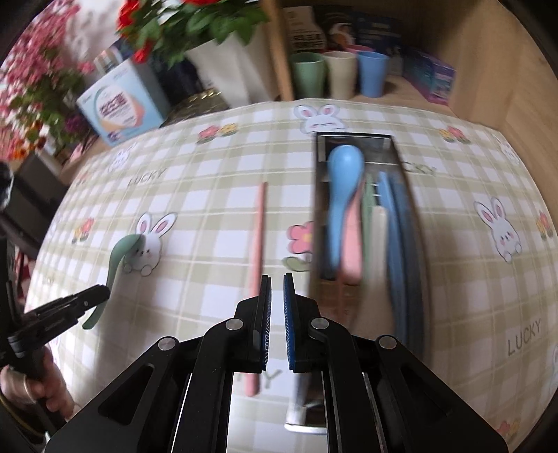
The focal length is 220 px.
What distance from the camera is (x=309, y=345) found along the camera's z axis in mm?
71

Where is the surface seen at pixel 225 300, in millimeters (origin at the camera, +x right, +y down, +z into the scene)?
(-47, 65, 192)

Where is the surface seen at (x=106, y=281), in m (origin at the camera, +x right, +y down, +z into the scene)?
(-0.215, 0.064, 0.208)

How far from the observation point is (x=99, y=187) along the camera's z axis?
1.199 feet

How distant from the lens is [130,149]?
0.414 metres

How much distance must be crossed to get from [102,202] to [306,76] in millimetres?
468

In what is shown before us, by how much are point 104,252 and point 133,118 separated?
1.456 feet

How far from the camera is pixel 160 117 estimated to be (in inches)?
18.85

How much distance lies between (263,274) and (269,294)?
99 mm

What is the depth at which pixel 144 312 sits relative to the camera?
0.647 feet

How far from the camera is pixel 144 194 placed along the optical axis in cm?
30.1

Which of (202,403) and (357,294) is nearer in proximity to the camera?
(202,403)

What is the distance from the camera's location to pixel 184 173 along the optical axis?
30.4 centimetres

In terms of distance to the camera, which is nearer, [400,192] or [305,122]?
[400,192]

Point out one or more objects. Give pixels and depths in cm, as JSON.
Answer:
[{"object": "wooden shelf", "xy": [401, 87], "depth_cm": 41.0}]

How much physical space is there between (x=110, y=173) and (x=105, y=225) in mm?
186

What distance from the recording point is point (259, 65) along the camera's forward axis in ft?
1.041
